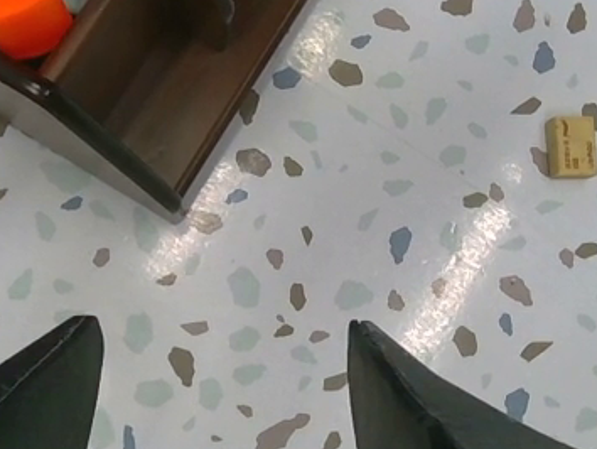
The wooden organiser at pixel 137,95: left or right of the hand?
left
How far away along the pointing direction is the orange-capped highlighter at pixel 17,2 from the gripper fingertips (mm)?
around 100 millimetres
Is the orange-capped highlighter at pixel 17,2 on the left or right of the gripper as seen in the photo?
left
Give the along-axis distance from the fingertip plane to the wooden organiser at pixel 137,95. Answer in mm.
around 164 millimetres
